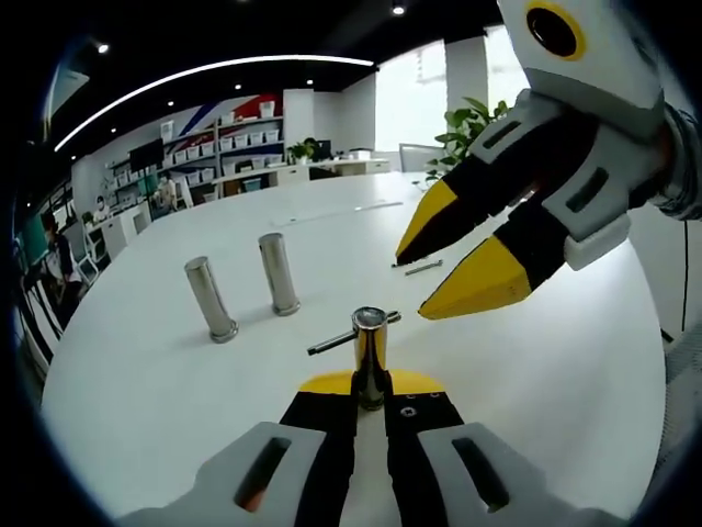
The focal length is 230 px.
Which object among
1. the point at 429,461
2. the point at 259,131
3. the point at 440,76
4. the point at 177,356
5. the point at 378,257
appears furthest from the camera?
the point at 259,131

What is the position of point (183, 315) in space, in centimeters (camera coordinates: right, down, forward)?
(-17.9, 4.6, 17.5)

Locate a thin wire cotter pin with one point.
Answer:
(335, 342)

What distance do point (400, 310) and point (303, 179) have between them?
277.4 centimetres

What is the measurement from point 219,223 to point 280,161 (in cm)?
458.6

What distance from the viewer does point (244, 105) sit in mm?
3760

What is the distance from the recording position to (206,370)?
0.413ft

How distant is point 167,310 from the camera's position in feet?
0.589

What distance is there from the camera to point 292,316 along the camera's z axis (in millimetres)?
183

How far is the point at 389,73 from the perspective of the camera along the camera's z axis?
10.441 feet

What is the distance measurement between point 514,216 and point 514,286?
0.027m

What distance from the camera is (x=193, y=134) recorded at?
3.283 meters

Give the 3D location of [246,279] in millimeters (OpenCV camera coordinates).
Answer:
(-133, 12, 236)

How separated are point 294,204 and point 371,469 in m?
0.560

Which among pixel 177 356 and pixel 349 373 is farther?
pixel 177 356

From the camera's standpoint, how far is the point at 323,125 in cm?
484.6

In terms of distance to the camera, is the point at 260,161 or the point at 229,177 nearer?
the point at 229,177

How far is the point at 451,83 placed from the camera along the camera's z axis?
219.1 cm
